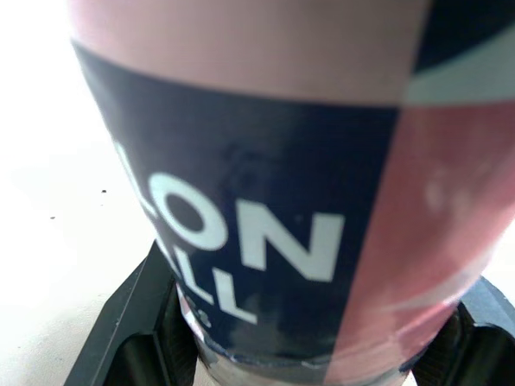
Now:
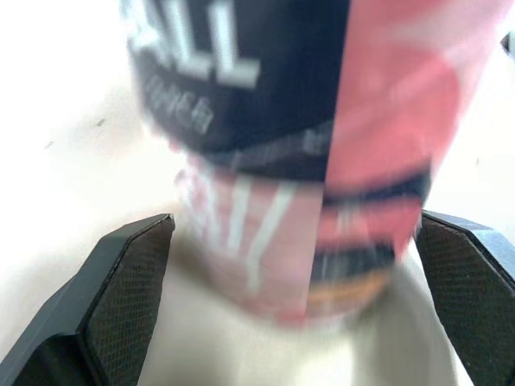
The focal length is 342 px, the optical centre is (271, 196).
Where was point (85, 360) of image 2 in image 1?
on the gripper
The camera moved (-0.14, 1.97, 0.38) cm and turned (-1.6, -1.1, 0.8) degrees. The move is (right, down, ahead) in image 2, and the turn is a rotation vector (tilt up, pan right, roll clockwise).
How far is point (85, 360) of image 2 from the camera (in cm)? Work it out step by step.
In image 1: it moves with the camera, so can't triangulate
Depth by eye ≈ 5.8 cm
